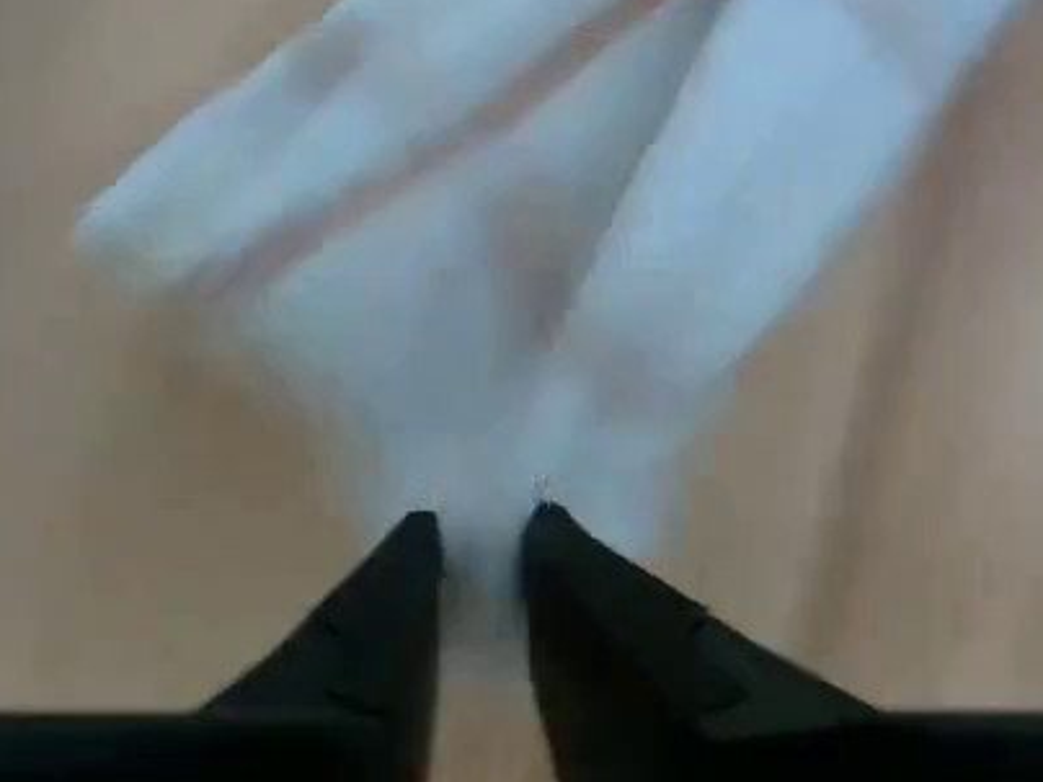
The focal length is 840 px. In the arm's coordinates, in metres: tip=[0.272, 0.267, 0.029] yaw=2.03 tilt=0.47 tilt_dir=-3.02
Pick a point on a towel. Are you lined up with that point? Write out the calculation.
Towel: at (615, 274)
Going straight down, the gripper lands at: (439, 540)
Error right in the picture ≈ 0.032 m
Error up in the picture ≈ 0.048 m
Picture right, in the arm's axes = (cos(yaw), sin(yaw)) = (cos(2.03), sin(2.03)) = (-0.443, 0.896)
Picture up, in the arm's axes = (-sin(yaw), cos(yaw)) = (-0.896, -0.443)
Move = error right · picture right + error up · picture up = 0.032 · (-0.443, 0.896) + 0.048 · (-0.896, -0.443) = (-0.057, 0.007) m
New position = tip + move = (0.272, 0.267) + (-0.057, 0.007) = (0.215, 0.274) m
Distance to move = √((-0.057)² + 0.007²) = 0.057 m
Lined up (within 0.02 m)? 0.057 ≥ 0.02, so no
